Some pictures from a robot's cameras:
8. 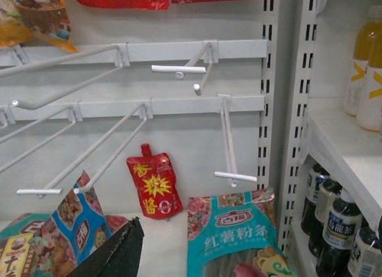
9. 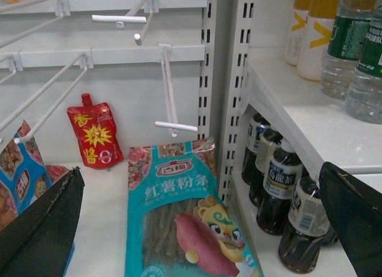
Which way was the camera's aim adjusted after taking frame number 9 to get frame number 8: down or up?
Up.
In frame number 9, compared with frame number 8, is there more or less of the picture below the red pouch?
More.
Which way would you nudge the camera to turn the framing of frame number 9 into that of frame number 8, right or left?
Left.
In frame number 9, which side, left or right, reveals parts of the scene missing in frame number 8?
Right.
